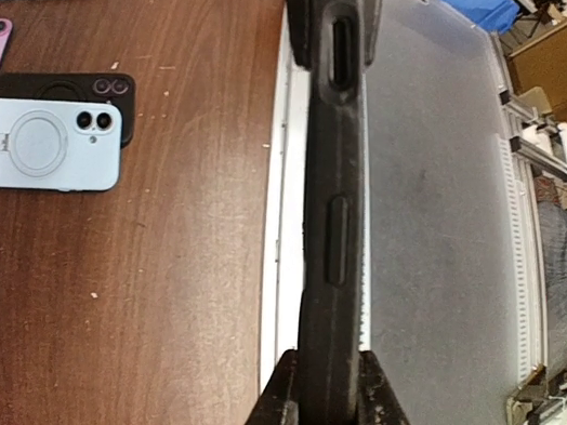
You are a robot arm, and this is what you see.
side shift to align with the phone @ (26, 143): 253 millimetres left
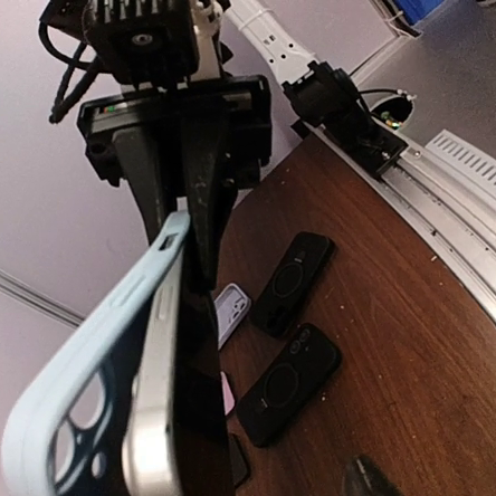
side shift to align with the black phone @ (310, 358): 47 millimetres right
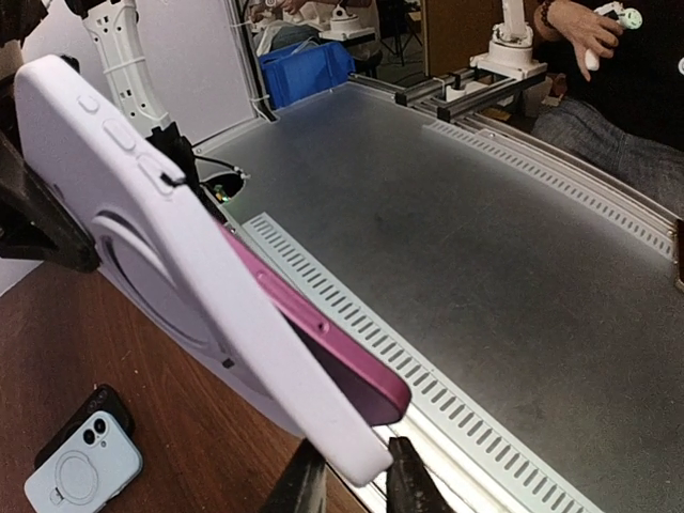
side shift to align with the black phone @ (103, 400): 272 millimetres left
